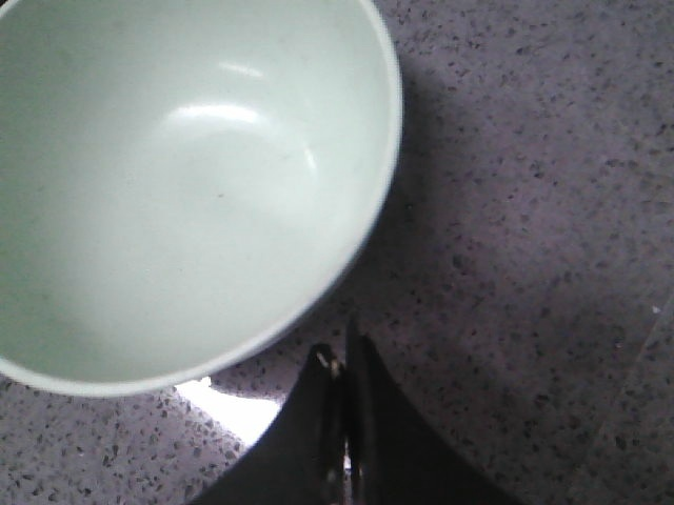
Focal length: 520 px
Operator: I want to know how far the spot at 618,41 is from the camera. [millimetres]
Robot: 181 mm.
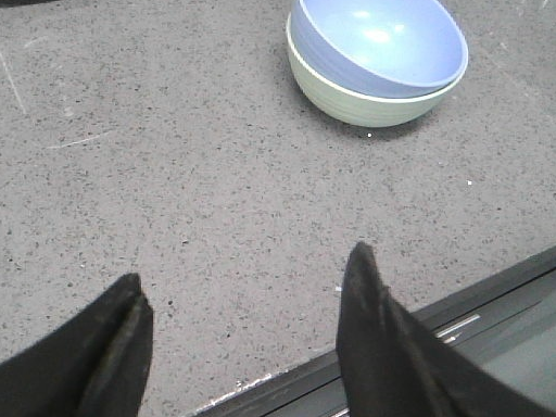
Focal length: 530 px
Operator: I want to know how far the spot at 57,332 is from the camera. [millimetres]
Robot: 86 mm.
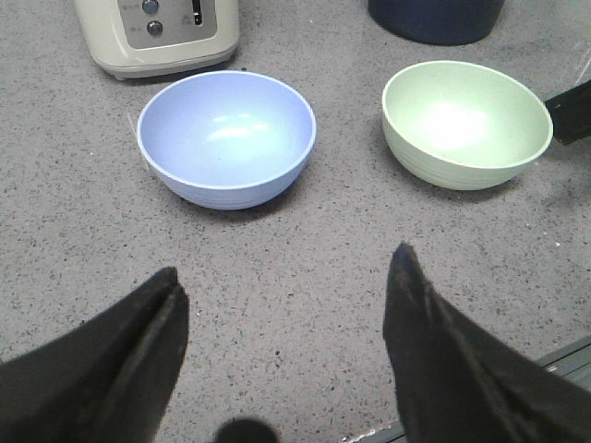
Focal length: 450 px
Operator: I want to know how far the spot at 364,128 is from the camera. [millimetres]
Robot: 431 mm.
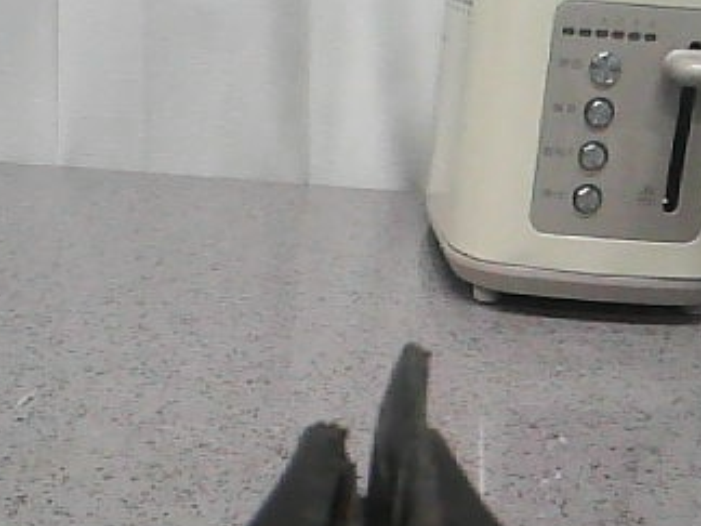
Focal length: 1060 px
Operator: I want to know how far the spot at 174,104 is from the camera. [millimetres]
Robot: 768 mm.
